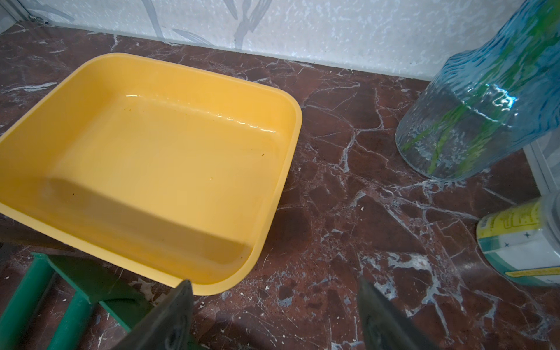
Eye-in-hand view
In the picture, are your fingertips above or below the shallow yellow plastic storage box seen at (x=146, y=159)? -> below
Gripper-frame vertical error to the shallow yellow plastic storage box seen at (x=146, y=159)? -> down 1.1 inches
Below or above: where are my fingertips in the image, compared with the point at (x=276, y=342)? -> above
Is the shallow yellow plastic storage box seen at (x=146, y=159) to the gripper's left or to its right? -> left
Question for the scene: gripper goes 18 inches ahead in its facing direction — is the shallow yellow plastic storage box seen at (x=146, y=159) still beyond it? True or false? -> false
